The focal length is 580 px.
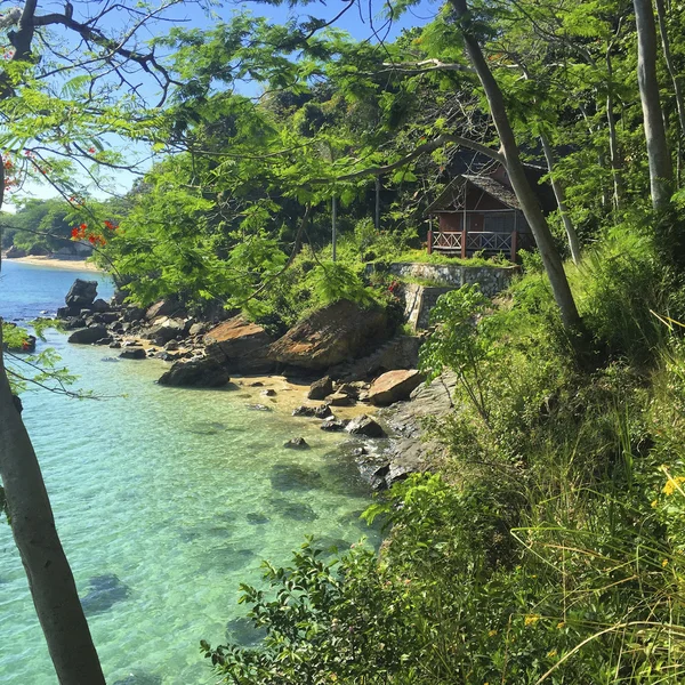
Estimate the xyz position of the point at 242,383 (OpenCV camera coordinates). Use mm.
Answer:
(-3548, 1440, 20453)

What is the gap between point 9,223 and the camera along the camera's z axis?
4418 mm

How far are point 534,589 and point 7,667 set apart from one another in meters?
6.23

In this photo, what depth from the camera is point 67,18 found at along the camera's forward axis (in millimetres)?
4613

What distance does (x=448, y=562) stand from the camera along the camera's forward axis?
3.32 m

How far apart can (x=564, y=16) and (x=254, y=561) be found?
1002cm

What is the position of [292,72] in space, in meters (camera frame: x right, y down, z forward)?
(-0.63, -3.41, 7.27)

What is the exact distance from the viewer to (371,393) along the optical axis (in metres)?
17.3

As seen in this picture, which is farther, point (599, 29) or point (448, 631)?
point (599, 29)

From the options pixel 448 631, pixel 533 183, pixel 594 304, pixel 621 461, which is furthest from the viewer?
pixel 533 183

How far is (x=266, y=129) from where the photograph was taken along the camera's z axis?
7.23m

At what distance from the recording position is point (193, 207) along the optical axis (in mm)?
5938

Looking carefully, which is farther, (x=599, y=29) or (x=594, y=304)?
(x=599, y=29)

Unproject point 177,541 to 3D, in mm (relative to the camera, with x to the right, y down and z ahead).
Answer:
(-2614, 3157, 9125)

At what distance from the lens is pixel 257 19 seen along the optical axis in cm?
678

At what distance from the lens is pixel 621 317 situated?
7094mm

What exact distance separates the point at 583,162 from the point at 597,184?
145cm

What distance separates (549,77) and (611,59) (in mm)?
1735

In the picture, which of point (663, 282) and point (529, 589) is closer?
point (529, 589)

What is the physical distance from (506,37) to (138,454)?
11.9 metres

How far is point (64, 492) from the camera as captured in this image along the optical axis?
1094 cm

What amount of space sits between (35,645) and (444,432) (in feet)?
17.8

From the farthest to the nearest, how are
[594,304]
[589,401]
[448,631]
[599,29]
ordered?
[599,29] > [594,304] > [589,401] > [448,631]
